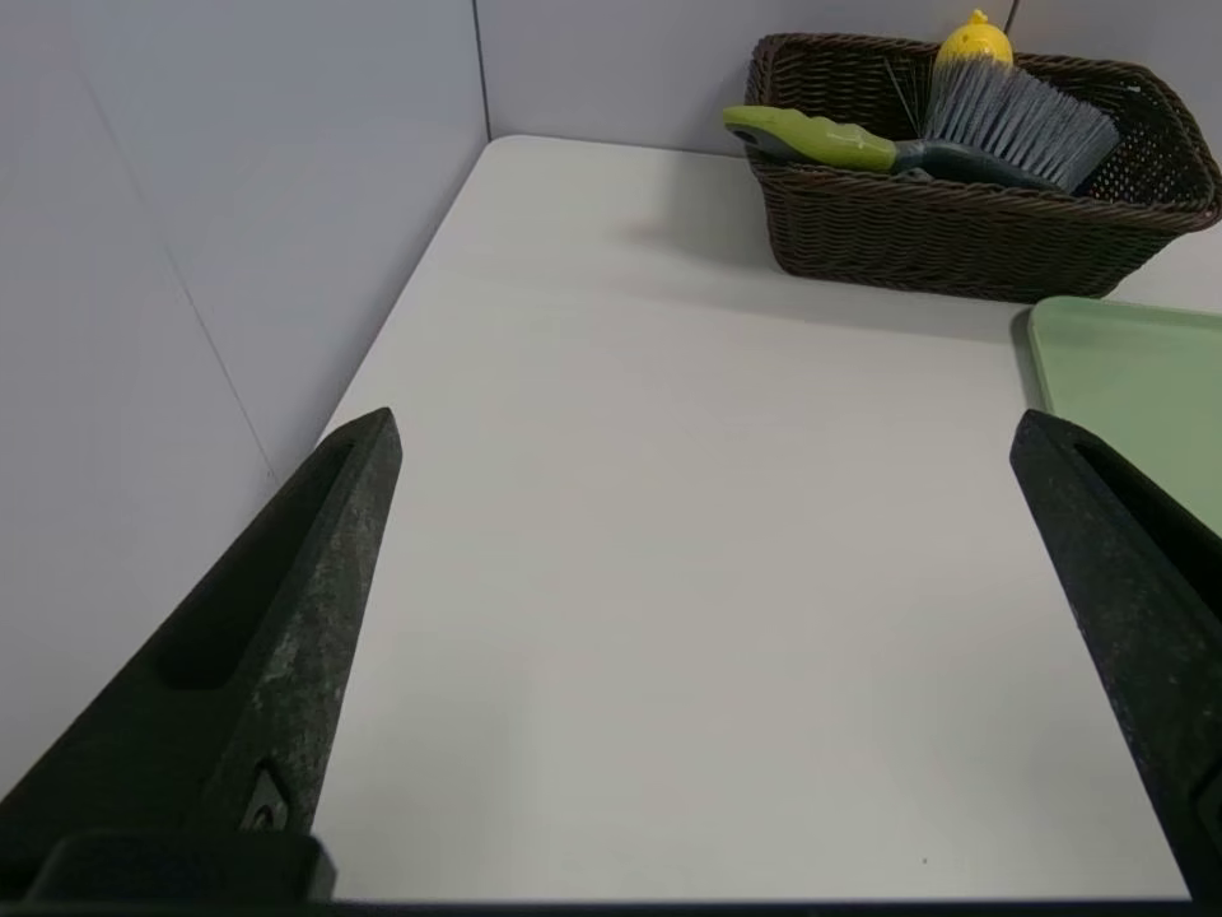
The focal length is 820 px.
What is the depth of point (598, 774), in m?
0.356
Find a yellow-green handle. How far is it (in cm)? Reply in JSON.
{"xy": [797, 138], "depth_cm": 49.3}
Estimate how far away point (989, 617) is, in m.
0.409
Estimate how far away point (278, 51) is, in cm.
40.0
